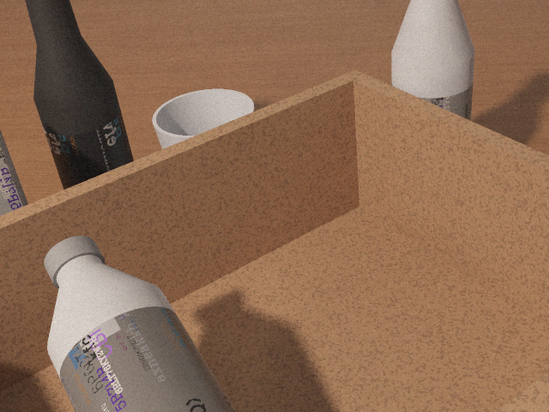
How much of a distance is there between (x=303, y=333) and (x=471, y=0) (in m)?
0.66

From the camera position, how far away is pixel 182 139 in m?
0.53

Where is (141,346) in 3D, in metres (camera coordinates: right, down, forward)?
(-0.061, 0.064, 0.326)

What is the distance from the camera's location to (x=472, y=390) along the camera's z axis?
0.43 metres

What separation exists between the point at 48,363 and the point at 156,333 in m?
0.19

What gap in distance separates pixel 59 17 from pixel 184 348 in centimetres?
27.3

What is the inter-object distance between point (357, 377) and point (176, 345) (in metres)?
0.16

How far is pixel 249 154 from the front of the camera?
1.673ft

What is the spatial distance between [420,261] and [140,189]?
8.57 inches

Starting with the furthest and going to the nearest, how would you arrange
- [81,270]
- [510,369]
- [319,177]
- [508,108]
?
1. [508,108]
2. [319,177]
3. [510,369]
4. [81,270]

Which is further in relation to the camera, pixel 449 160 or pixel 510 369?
pixel 449 160

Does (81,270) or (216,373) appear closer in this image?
(81,270)

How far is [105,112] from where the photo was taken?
1.734 feet

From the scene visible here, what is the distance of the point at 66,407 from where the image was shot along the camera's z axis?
458 mm

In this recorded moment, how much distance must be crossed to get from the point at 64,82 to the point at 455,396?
1.113 ft

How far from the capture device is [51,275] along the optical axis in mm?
381

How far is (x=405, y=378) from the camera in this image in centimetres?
44.7

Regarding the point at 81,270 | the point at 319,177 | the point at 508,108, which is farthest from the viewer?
the point at 508,108

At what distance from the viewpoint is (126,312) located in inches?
13.29

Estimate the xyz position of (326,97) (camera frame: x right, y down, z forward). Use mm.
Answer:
(39, -81, 529)

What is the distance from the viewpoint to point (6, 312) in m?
0.45

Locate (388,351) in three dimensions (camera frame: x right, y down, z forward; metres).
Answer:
(0.075, 0.096, 0.467)
